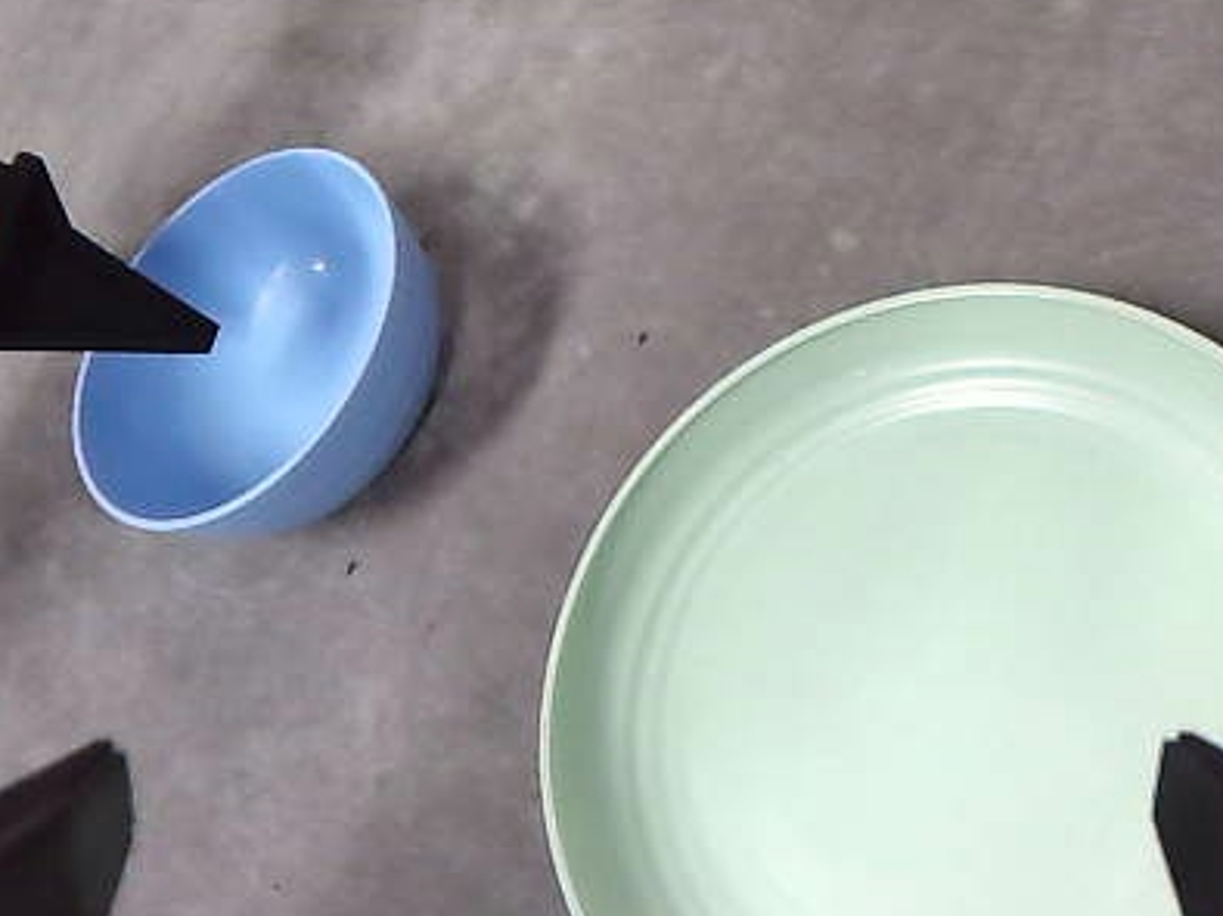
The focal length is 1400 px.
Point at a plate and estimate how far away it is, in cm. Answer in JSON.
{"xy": [979, 541], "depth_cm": 34.5}
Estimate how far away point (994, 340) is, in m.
0.35
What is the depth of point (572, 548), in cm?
41.0
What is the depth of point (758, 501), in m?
0.38
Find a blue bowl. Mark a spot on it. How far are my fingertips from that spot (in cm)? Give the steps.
Where the fingertips would meet: pixel (653, 782), depth ≈ 12.3 cm
Blue bowl: pixel (249, 436), depth ≈ 48.7 cm
Forward = object depth - fingertip depth = 48.7 - 12.3 = 36.4 cm
Right of the fingertips ≈ -13.8 cm
Down from the fingertips ≈ -3.3 cm
Distance = sqrt(forward^2 + right^2 + down^2) = sqrt(36.4^2 + (-13.8)^2 + (-3.3)^2) = 39.1 cm
